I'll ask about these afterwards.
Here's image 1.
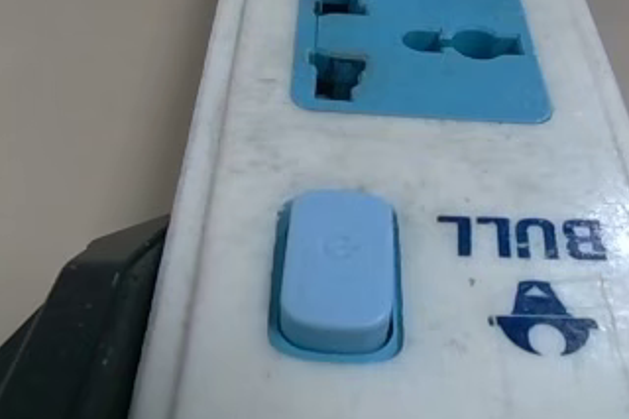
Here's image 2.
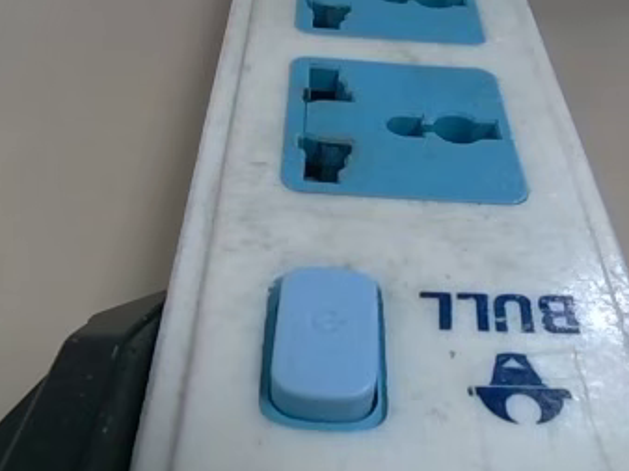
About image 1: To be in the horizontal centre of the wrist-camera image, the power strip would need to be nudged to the left.
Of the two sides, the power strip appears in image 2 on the right.
